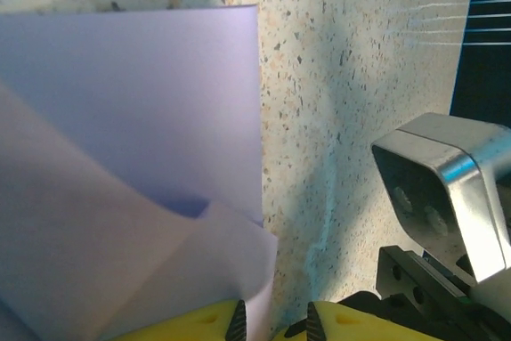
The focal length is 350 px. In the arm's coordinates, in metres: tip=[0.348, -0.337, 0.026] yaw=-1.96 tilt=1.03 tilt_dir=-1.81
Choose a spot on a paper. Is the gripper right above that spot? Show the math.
Paper: at (109, 141)
Spot straight below the gripper: (231, 299)
Offset right in the picture ≈ -0.028 m
Offset up in the picture ≈ 0.051 m
Picture right, in the arm's axes = (cos(yaw), sin(yaw)) = (cos(-1.96), sin(-1.96)) = (-0.379, -0.925)
Picture up, in the arm's axes = (-sin(yaw), cos(yaw)) = (0.925, -0.379)
Move = offset right × picture right + offset up × picture up = -0.028 × (-0.379, -0.925) + 0.051 × (0.925, -0.379) = (0.058, 0.007) m
Target = tip + move = (0.348, -0.337) + (0.058, 0.007) = (0.406, -0.330) m
Length of the move = √(0.058² + 0.007²) = 0.058 m
Lined up (within 0.02 m)? 0.058 ≥ 0.02, so no
